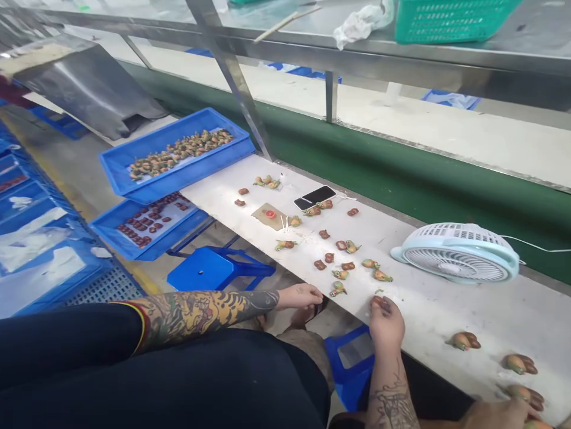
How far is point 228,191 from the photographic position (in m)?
0.818

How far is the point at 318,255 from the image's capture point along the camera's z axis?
1.934 ft

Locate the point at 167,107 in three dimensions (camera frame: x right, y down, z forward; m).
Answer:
(-0.712, -0.869, 1.240)

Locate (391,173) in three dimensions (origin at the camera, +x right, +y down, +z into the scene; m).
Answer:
(0.408, -0.205, 0.670)

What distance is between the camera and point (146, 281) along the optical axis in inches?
65.00

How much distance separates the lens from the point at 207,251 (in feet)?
3.424

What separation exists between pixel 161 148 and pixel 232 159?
43.3 cm

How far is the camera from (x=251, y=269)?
1.327 m

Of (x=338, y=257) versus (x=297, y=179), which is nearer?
(x=338, y=257)

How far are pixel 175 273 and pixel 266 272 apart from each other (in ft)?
1.729

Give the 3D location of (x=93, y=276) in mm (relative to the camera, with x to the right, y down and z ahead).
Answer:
(-1631, 704, 1782)

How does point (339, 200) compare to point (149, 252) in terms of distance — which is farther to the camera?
point (149, 252)

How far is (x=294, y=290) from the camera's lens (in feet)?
1.417

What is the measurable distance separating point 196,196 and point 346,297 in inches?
30.42

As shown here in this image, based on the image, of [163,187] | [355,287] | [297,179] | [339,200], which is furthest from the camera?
[163,187]

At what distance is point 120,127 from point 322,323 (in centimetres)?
194.0

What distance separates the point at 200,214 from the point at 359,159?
0.866 m

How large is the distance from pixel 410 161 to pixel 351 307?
2.294 ft

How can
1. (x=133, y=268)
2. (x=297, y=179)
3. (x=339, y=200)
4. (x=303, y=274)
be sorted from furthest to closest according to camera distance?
1. (x=133, y=268)
2. (x=297, y=179)
3. (x=339, y=200)
4. (x=303, y=274)

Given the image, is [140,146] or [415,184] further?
[140,146]

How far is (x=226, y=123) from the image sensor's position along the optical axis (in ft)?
3.122

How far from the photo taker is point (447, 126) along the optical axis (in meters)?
0.785

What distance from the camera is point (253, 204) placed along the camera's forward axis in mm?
759
